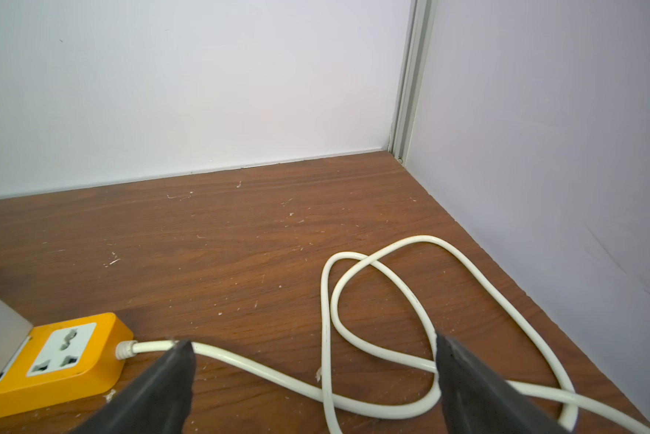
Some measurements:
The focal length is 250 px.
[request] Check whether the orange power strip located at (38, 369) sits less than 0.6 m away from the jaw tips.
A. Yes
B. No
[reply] A
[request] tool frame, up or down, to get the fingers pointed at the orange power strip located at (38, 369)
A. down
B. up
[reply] A
